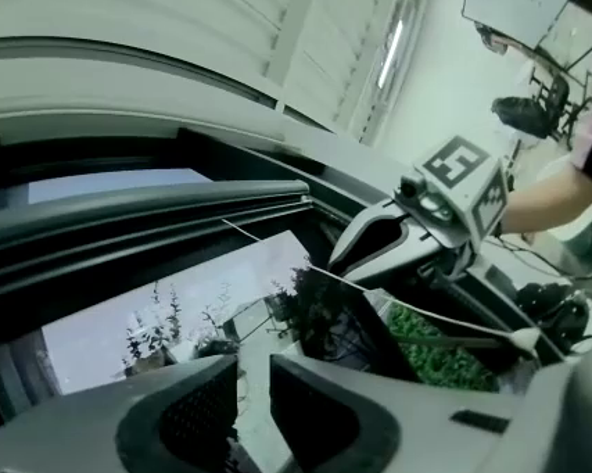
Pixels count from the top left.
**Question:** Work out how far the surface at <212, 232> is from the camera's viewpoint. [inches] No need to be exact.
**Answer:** 11

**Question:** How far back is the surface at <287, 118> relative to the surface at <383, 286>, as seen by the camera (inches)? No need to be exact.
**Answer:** 50

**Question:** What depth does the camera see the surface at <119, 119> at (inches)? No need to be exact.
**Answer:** 23

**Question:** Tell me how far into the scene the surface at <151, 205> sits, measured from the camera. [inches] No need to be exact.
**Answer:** 9

